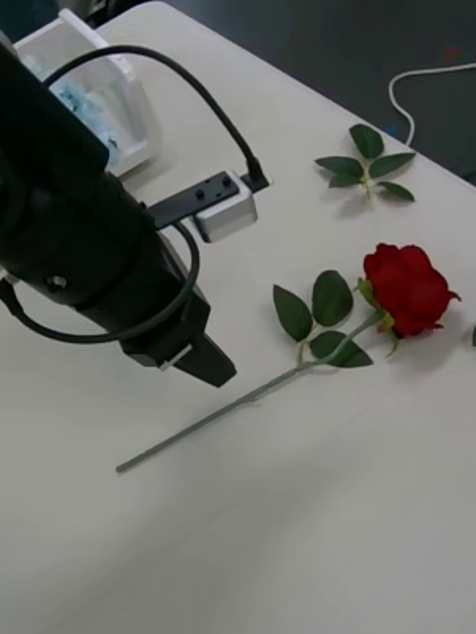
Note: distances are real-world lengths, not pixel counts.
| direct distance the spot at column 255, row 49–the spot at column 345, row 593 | 2.278 m |
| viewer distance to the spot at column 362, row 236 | 0.666 m |
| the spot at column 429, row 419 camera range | 0.524 m |
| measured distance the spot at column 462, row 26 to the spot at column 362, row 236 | 1.812 m |
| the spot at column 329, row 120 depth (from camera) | 0.793 m |
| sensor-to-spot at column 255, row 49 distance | 2.389 m |
